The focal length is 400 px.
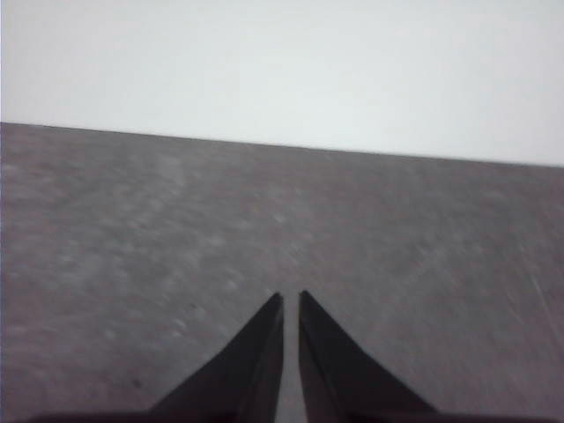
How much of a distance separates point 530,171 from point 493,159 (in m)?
0.06

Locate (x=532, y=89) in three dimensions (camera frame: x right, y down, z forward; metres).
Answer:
(0.388, -0.193, 0.635)

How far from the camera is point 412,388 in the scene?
0.921 feet

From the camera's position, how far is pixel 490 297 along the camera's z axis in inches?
14.76

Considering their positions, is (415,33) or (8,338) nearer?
(8,338)

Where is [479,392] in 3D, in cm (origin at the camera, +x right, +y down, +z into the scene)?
(13.4, 12.8, 28.1)

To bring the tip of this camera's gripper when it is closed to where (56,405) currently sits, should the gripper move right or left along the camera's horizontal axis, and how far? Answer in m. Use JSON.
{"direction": "left", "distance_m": 0.148}

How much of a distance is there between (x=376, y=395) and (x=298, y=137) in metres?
0.66

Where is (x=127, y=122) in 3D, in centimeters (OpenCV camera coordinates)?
(-29.5, -15.9, 72.7)

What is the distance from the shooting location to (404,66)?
0.64 meters

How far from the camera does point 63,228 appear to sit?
438 millimetres

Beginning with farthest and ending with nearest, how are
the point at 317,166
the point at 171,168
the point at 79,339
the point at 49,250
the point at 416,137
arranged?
the point at 416,137 > the point at 317,166 > the point at 171,168 > the point at 49,250 > the point at 79,339

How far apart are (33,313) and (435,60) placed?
62.0 centimetres

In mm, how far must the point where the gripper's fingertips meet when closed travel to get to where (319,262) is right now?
289

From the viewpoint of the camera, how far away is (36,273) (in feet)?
1.20

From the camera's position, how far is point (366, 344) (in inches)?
12.36

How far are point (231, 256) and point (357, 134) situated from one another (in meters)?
0.39

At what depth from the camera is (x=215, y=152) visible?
67.4 cm

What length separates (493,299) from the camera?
37.2 centimetres

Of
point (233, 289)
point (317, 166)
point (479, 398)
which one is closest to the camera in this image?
point (479, 398)

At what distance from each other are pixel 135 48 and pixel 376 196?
1.517 feet

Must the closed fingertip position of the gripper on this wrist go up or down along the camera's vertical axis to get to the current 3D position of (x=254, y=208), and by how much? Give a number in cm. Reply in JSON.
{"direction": "up", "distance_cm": 3.2}

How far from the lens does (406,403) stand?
0.223ft

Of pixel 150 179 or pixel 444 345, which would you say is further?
pixel 150 179

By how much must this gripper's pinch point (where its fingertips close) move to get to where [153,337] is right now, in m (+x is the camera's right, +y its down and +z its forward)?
(-0.105, 0.068, 0.184)

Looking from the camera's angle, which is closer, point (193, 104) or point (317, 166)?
point (317, 166)

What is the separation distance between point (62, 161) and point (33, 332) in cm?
37.4
